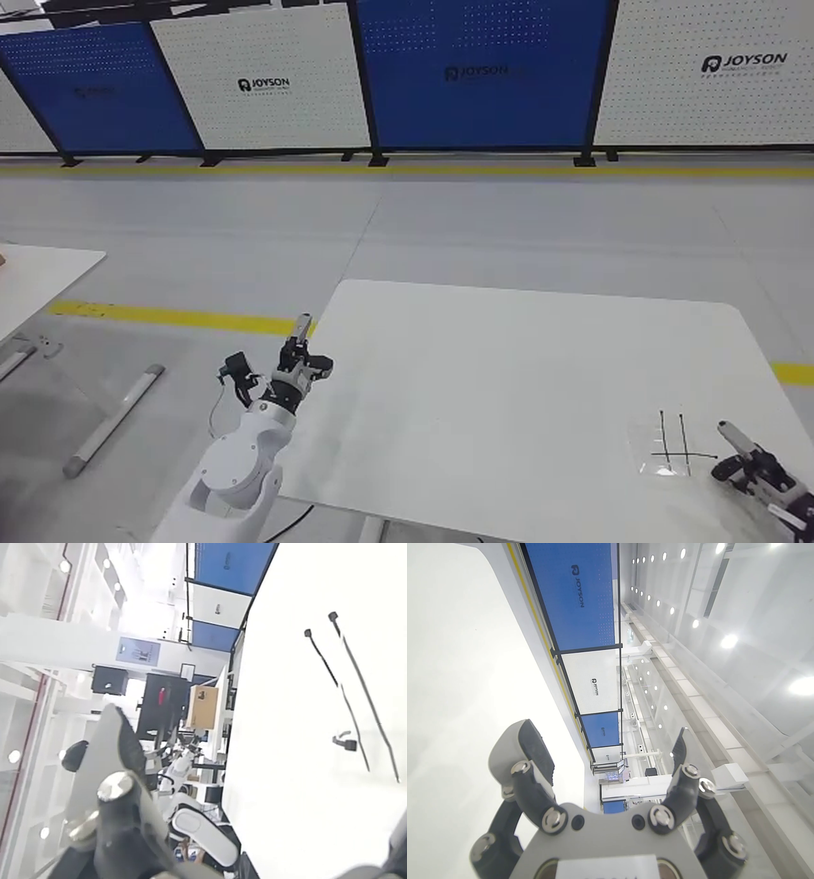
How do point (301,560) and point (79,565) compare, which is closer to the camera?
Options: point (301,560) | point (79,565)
point (301,560)
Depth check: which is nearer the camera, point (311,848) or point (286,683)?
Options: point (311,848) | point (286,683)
point (311,848)
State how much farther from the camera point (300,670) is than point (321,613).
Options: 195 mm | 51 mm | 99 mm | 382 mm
51 mm
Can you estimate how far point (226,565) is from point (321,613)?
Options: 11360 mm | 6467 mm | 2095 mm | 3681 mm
3681 mm
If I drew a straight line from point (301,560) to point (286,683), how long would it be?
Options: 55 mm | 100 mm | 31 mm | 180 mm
180 mm
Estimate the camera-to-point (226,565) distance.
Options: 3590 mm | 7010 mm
3590 mm
